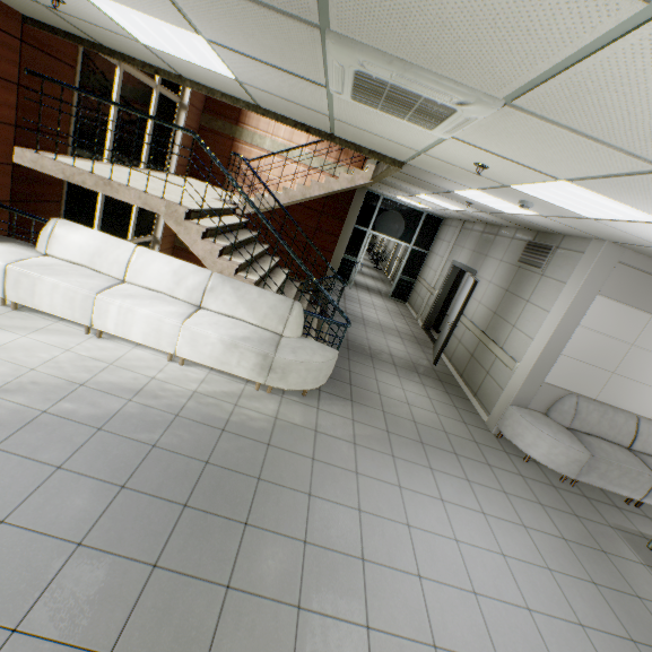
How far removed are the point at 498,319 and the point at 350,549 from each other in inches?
214

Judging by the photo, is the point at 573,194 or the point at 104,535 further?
the point at 573,194

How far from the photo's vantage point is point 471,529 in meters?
3.74

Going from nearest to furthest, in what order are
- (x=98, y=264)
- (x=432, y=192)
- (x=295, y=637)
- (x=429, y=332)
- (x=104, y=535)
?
(x=295, y=637) < (x=104, y=535) < (x=98, y=264) < (x=432, y=192) < (x=429, y=332)

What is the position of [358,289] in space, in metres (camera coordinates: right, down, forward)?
(1.17, -1.30, 12.99)

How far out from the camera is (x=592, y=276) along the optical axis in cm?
512

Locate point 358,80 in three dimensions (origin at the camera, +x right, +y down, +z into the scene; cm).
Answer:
(20, -149, 220)

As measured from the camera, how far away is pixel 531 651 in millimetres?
2761

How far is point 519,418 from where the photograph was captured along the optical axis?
5544 mm

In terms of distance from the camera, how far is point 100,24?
134 inches

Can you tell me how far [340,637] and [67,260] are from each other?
5193 millimetres

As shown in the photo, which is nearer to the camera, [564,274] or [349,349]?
[564,274]

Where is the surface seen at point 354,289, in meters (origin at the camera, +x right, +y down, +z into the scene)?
(0.98, -1.27, 12.72)

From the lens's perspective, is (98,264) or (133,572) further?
(98,264)

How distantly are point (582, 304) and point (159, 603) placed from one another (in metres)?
5.96

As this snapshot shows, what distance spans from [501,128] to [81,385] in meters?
4.28

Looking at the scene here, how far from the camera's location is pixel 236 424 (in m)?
3.96

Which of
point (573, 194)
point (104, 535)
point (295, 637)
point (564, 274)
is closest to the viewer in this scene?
point (295, 637)

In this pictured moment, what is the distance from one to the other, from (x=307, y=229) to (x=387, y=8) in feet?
31.5

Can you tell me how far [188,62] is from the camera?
3.64 metres

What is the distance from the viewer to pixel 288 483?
3.45 m

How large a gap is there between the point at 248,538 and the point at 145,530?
2.43 ft

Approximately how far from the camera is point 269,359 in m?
4.51
